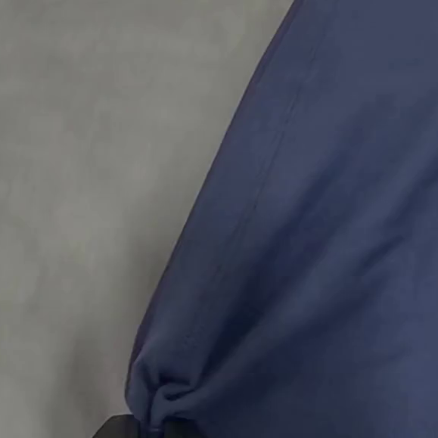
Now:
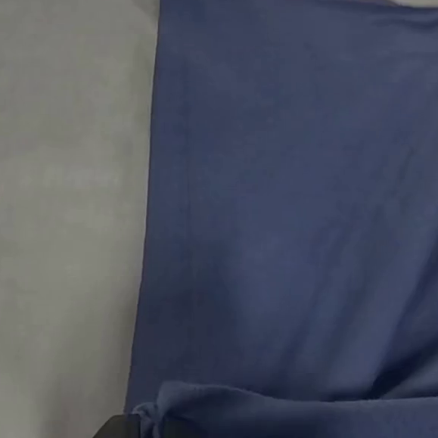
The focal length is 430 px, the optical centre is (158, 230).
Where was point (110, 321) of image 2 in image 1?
[198, 157]
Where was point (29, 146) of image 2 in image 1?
[132, 15]
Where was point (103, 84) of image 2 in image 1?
out of view
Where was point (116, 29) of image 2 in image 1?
out of view
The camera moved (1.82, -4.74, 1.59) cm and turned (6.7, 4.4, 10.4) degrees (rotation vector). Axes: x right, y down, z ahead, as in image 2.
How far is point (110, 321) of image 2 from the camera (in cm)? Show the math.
Same point in image 1: (198, 157)
Lens distortion: small
Corrected for the turn = (198, 157) rotated by (-6.7, -4.4, -10.4) degrees = (156, 205)
Parallax in y = 205 - 321 = -116 px
Pixels from centre = 205 - 230 = -25 px
Depth = (focal length · move down - pixels from centre · move ahead) / parallax = (430 · (-4.74) - (-25) · 1.59) / (-116) = (-2038.2 - (-39.75)) / (-116) = -1998.45 / (-116) = 17.2 cm
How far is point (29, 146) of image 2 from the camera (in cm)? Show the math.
Same point in image 1: (132, 15)
Lens distortion: too large to triangulate
Depth ≈ 23.5 cm
